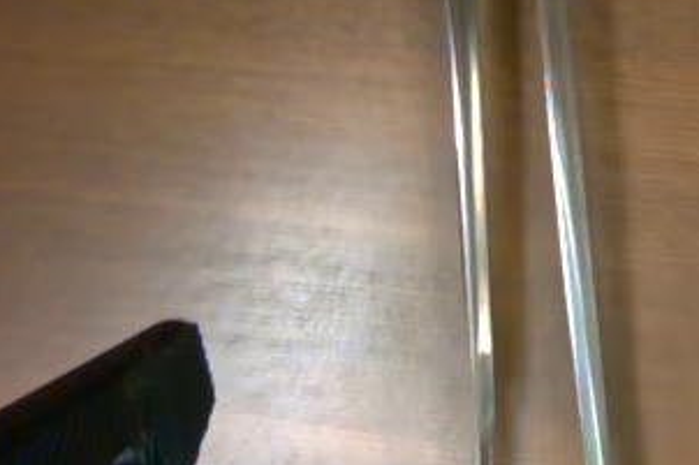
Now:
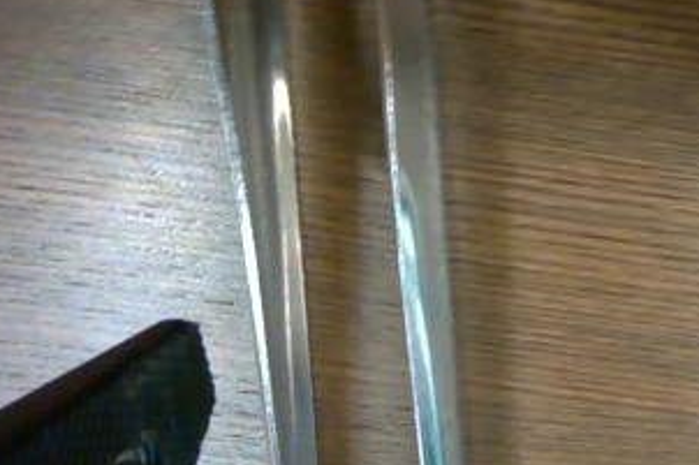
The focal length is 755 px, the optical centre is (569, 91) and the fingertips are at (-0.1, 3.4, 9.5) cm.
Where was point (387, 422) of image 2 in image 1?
[541, 288]
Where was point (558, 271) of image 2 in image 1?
[656, 156]
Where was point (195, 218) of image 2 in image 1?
[416, 127]
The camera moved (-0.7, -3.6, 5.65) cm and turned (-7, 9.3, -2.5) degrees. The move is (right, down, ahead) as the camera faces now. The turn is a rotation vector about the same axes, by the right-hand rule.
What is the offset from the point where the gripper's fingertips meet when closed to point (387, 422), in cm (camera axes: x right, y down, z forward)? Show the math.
Same point in image 1: (541, 288)
Lens distortion: small
With the camera's turn undone = (541, 288) rotated by (7, -9.3, 2.5) degrees = (412, 191)
Disparity in y = 191 − 422 = -231 px
Pixels from centre = 191 − 91 = 100 px
Depth = (focal length × move down − pixels from centre × move ahead) ÷ disparity = (755 × (-3.6) − 100 × 5.65) ÷ (-231) = (-2718 − 565) ÷ (-231) = -3283 ÷ (-231) = 14.2 cm
Right of the camera = (x − centre x) × depth ÷ focal length = (387 − 569) × 14.2 ÷ 755 = -3.4 cm
Down from the camera = (y − centre y) × depth ÷ focal length = (422 − 91) × 14.2 ÷ 755 = 6.2 cm
From the fingertips = (right, down, depth) − fingertips = (-3.4, 6.2, 14.2) − (-0.1, 3.4, 9.5) = (-3.3, 2.8, 4.7) cm
If I closed now, would that point be between the fingertips? no
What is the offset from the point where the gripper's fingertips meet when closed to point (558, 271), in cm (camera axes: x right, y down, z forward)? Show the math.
Same point in image 1: (656, 156)
Lens distortion: small
With the camera's turn undone = (656, 156) rotated by (7, -9.3, 2.5) degrees = (532, 64)
Disparity in y = 64 − 271 = -207 px
Pixels from centre = 64 − 91 = -27 px
Depth = (focal length × move down − pixels from centre × move ahead) ÷ disparity = (755 × (-3.6) − (-27) × 5.65) ÷ (-207) = (-2718 − (-152.55)) ÷ (-207) = -2565.45 ÷ (-207) = 12.4 cm
Right of the camera = (x − centre x) × depth ÷ focal length = (558 − 569) × 12.4 ÷ 755 = -0.2 cm
Down from the camera = (y − centre y) × depth ÷ focal length = (271 − 91) × 12.4 ÷ 755 = 3.0 cm
From the fingertips = (right, down, depth) − fingertips = (-0.2, 3.0, 12.4) − (-0.1, 3.4, 9.5) = (-0.1, -0.4, 2.9) cm
If I closed now, would that point be between the fingertips? no
